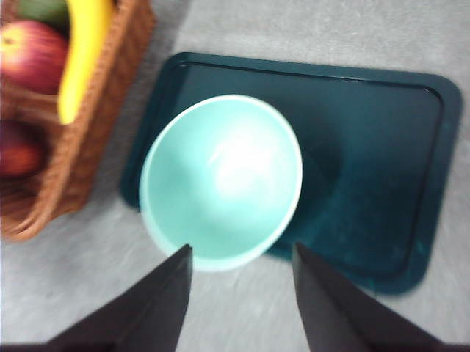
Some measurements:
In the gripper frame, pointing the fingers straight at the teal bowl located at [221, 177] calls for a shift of 17 mm left and 32 mm down.
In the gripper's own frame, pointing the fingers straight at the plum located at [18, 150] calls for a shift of 217 mm left and 23 mm down.
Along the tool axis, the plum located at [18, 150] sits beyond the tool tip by 207 mm.
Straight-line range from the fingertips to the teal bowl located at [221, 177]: 164 mm.
